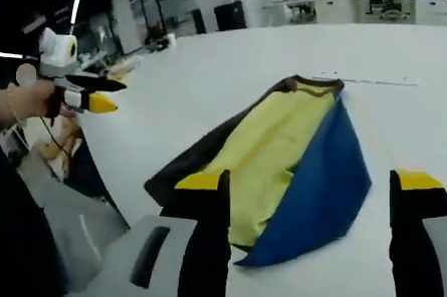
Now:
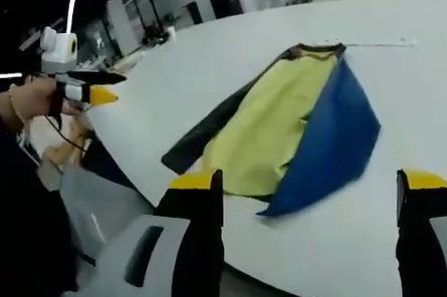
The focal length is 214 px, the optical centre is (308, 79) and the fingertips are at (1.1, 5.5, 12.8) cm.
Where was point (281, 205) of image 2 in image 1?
[261, 258]
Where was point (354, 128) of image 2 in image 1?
[343, 183]
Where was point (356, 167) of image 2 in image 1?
[341, 226]
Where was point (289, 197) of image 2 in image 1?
[271, 249]
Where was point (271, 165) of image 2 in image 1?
[251, 218]
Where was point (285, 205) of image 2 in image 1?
[266, 258]
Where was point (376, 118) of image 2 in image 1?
[367, 174]
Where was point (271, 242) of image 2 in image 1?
[252, 291]
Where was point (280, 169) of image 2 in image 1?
[259, 225]
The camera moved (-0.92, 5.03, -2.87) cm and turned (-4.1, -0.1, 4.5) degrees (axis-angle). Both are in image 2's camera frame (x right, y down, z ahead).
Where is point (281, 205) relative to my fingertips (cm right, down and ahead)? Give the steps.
Match in image 1: (261, 258)
Lens distortion: too large to triangulate
Estimated depth ≈ 21.7 cm
Right of the camera ≈ -3.2 cm
Down from the camera ≈ 14.8 cm
From the fingertips = (right, down, depth) − fingertips = (-3.2, 14.8, 21.7) − (1.1, 5.5, 12.8) = (-4.3, 9.3, 8.9) cm
Would the fingertips close on that exact spot? no
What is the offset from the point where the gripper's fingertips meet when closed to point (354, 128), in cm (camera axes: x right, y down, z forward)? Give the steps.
Match in image 1: (343, 183)
Lens distortion: too large to triangulate
Estimated depth ≈ 31.5 cm
Right of the camera ≈ 6.9 cm
Down from the camera ≈ 7.6 cm
From the fingertips = (right, down, depth) − fingertips = (6.9, 7.6, 31.5) − (1.1, 5.5, 12.8) = (5.8, 2.1, 18.7) cm
Would the fingertips close on that exact spot? no
